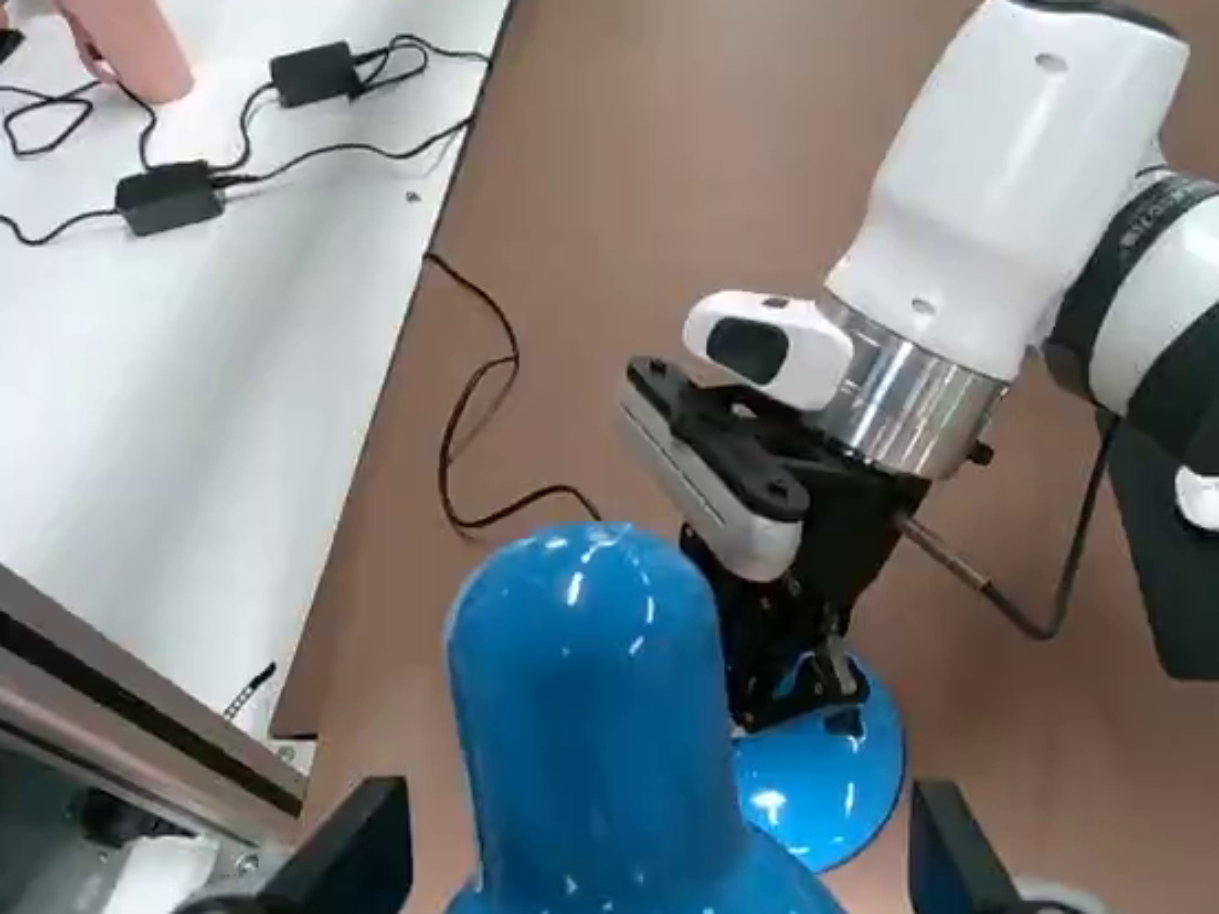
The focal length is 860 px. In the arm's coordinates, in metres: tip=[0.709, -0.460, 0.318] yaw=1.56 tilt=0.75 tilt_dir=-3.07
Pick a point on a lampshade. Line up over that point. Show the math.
Lampshade: at (661, 846)
Where the gripper would land: (665, 793)
Gap right in the image ~ 0.003 m
Gap up in the image ~ -0.015 m
Image right, in the arm's axes = (cos(yaw), sin(yaw)) = (cos(1.56), sin(1.56)) = (0.011, 1.000)
Image up, in the arm's axes = (-sin(yaw), cos(yaw)) = (-1.000, 0.011)
Move = gap right * image right + gap up * image up = 0.003 * (0.011, 1.000) + (-0.015) * (-1.000, 0.011) = (0.015, 0.003) m
New position = tip + move = (0.709, -0.460) + (0.015, 0.003) = (0.724, -0.457) m
Distance to move = sqrt(0.015**2 + 0.003**2) = 0.015 m
Lined up to begin with (within 0.02 m)? 0.015 < 0.02, so yes
